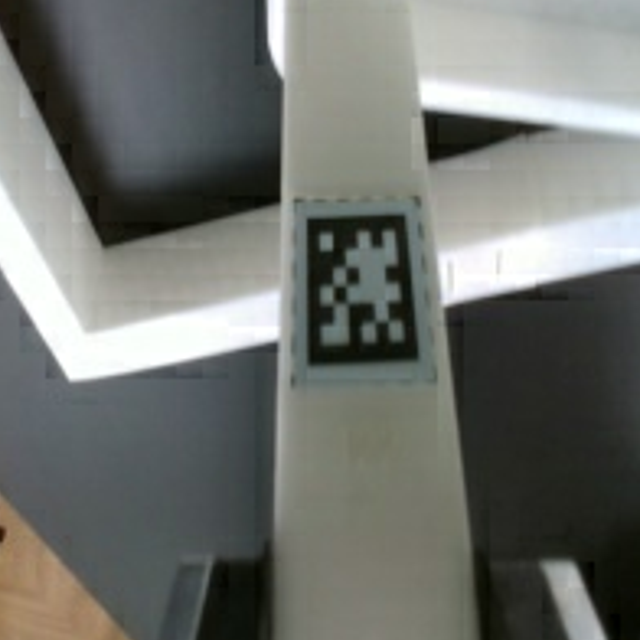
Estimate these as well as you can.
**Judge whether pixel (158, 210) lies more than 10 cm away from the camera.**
yes

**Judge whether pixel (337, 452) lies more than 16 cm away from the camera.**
no

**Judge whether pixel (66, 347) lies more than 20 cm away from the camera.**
yes

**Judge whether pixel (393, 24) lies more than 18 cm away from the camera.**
no

